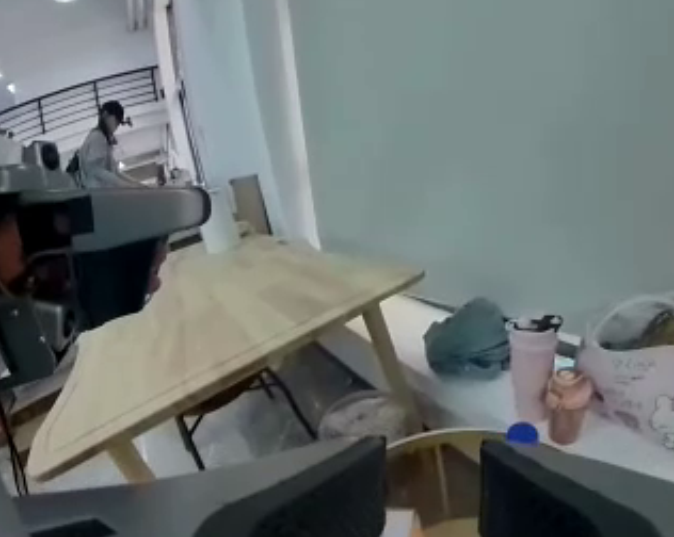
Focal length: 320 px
Q1. State how much farther from the camera the surface at <314, 359> is than the surface at <348, 96>. Give it in metres. Return JSON.
A1. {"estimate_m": 0.8}

Q2. Give the depth of the surface at <399, 307> relative to the camera. Give it in metres. Return JSON.
A2. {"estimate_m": 1.2}

Q3. Would you say the surface at <225, 20> or the surface at <397, 250> is farther from the camera? Return JSON.
A3. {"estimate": "surface at <225, 20>"}

Q4. Work out how far the surface at <225, 20> is from the surface at <399, 307>. Give it in metres. Return JSON.
A4. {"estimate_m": 1.6}

Q5. Say the depth of the surface at <276, 101>. Give it in metres. Return JSON.
A5. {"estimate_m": 1.3}

Q6. For this image, determine the depth of the surface at <517, 371>. Give it in metres. Return JSON.
A6. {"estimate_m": 0.6}

Q7. Can you estimate how far the surface at <517, 371> is from the surface at <348, 96>? Give it in metres. Return JSON.
A7. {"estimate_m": 1.0}

